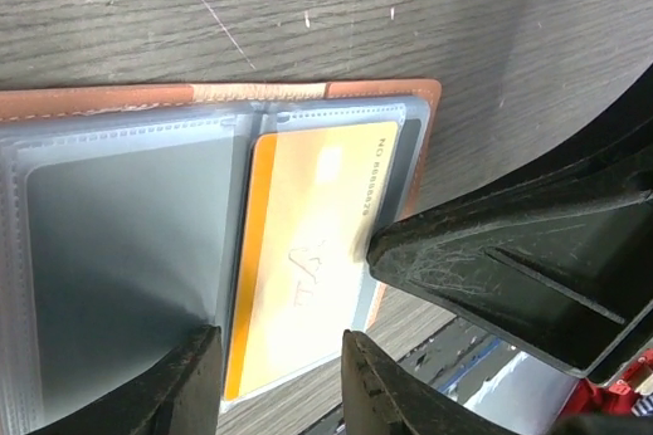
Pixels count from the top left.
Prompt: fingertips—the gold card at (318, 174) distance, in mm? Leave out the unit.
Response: 45

